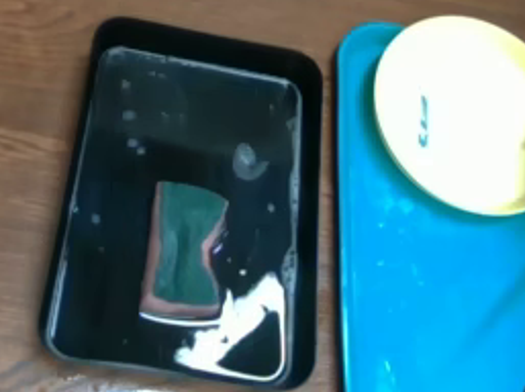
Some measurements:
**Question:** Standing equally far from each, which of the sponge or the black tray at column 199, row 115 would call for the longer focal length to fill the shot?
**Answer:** the sponge

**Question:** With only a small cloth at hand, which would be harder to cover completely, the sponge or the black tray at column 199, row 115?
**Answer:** the black tray

